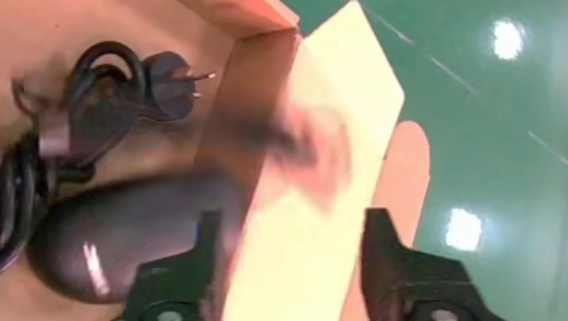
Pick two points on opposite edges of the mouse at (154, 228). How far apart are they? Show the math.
Actual size ≈ 11.3 cm
Edge pixels: (35, 271), (241, 197)
Size in pixels = √((241 − 35)² + (271 − 197)²) = 219 px
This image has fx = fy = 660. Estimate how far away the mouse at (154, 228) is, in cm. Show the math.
Distance from the camera = focal length × actual size ÷ size in pixels = 660 × 11.3 ÷ 219 = 34.1 cm
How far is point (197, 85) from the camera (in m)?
0.382
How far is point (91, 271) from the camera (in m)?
0.314
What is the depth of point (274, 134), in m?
0.366
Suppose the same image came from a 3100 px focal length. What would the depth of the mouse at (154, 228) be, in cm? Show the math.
Distance from the camera = focal length × actual size ÷ size in pixels = 3100 × 11.3 ÷ 219 = 160.0 cm
